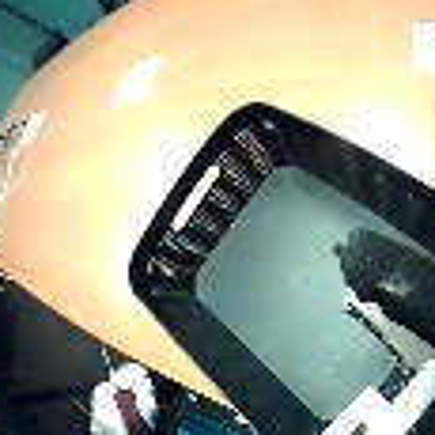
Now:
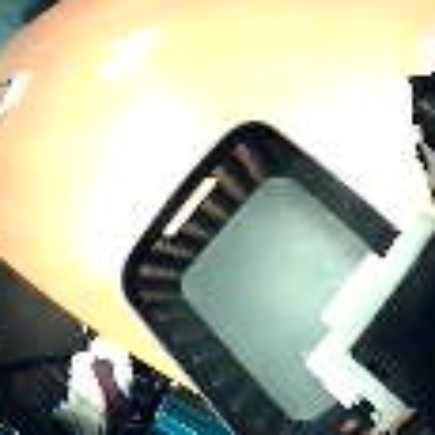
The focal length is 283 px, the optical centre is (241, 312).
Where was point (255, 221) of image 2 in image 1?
[265, 212]
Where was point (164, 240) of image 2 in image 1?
[170, 235]
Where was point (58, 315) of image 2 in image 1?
[82, 346]
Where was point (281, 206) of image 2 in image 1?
[293, 195]
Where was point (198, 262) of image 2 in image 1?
[209, 261]
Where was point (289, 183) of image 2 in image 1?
[300, 172]
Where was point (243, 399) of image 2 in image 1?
[265, 396]
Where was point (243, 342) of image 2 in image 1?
[262, 339]
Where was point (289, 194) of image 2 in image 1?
[301, 183]
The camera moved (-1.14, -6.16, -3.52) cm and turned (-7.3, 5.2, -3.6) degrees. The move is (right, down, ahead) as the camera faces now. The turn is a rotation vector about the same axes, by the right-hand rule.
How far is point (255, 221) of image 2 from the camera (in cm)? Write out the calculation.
Match in image 1: (265, 212)
Lens distortion: small
Without the rotation = (265, 212) rotated by (7.3, -5.2, 3.6) degrees = (248, 171)
Shift in y = 171 − 221 = -50 px
Pixels from centre = 171 − 312 = -141 px
Depth = (focal length × move down − pixels from centre × move ahead) ÷ shift = (283 × (-6.16) − (-141) × (-3.52)) ÷ (-50) = (-1743.28 − 496.32) ÷ (-50) = -2239.6 ÷ (-50) = 44.8 cm
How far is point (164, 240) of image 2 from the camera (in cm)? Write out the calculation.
Match in image 1: (170, 235)
Lens distortion: small
Without the rotation = (170, 235) rotated by (7.3, -5.2, 3.6) degrees = (145, 186)
Shift in y = 186 − 240 = -54 px
Pixels from centre = 186 − 312 = -126 px
Depth = (focal length × move down − pixels from centre × move ahead) ÷ shift = (283 × (-6.16) − (-126) × (-3.52)) ÷ (-54) = (-1743.28 − 443.52) ÷ (-54) = -2186.8 ÷ (-54) = 40.5 cm
